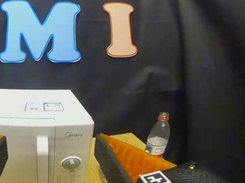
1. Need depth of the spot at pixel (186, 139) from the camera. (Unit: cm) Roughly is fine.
79 centimetres.
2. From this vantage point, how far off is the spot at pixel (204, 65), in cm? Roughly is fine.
71 centimetres.
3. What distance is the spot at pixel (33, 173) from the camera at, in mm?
308 millimetres.
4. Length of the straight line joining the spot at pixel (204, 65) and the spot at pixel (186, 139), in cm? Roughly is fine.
37 centimetres.
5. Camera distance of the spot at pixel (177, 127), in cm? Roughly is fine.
86 centimetres.
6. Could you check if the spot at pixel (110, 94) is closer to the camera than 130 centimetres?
Yes.
